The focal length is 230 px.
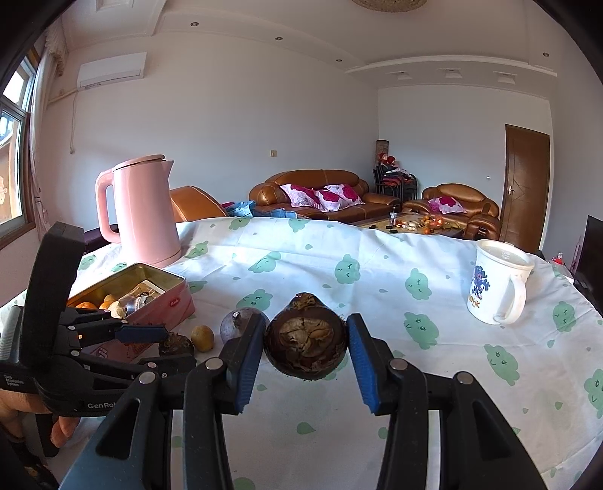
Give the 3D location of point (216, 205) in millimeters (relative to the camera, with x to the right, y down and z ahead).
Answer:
(-556, -343, 1360)

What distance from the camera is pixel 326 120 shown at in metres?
3.200

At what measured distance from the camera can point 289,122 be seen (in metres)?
2.807

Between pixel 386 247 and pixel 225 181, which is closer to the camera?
pixel 386 247

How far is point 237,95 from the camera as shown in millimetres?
2219

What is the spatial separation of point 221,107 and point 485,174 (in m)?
4.080

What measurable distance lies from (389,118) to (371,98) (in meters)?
0.567

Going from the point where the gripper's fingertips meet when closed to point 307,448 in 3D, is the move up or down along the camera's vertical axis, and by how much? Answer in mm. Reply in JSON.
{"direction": "down", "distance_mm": 100}

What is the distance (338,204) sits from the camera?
272.6 centimetres

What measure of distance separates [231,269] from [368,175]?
4.345m

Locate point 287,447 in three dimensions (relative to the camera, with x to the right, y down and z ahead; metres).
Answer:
(-0.012, 0.136, 0.127)

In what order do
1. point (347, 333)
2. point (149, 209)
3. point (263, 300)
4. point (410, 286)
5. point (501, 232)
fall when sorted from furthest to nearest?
1. point (501, 232)
2. point (149, 209)
3. point (410, 286)
4. point (263, 300)
5. point (347, 333)

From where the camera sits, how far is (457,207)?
8.898 ft

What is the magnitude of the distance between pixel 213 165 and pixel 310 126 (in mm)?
1610

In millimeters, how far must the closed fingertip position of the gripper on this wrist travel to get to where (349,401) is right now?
97

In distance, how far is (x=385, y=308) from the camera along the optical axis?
0.942 ft

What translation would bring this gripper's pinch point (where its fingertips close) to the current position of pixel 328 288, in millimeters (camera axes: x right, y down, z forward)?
(35, 6, 206)

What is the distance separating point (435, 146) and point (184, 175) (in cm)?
401.9

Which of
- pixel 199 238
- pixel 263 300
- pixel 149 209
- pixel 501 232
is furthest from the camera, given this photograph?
pixel 501 232

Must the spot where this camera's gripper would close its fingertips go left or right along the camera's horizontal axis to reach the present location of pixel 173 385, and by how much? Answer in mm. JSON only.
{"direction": "left", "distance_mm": 49}

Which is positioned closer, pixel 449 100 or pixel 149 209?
pixel 149 209

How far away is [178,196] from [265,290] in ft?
4.406

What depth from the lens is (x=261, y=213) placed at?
5.427ft

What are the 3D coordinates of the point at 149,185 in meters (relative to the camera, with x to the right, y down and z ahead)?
(-0.296, -0.142, 0.356)

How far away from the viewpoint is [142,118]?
5.327 feet

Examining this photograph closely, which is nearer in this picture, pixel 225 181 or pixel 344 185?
pixel 225 181

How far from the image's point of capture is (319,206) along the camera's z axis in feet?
8.437
